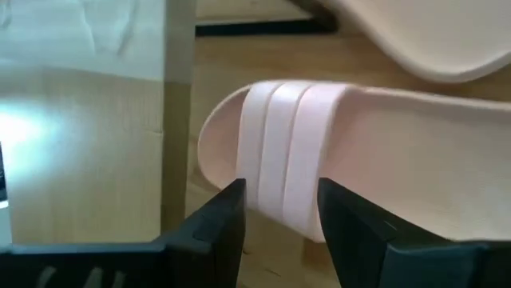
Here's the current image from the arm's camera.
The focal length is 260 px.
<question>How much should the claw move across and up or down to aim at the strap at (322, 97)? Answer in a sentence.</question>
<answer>That's 2.6 cm right and 2.8 cm up.</answer>
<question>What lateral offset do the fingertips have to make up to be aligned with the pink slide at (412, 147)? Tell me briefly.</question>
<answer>From here, 9.2 cm right.</answer>
